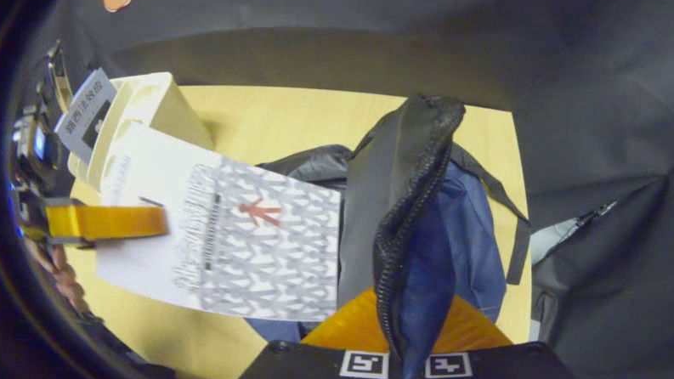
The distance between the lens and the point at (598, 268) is 60.1cm.
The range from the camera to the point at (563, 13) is 21.2cm.
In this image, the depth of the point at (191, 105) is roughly 62.7cm.
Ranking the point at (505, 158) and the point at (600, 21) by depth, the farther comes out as the point at (505, 158).
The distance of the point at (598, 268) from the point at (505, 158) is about 68.6cm.
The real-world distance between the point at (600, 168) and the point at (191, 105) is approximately 103.1cm.
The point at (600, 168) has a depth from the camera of 44.0cm.
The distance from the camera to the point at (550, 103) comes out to 39.1cm.
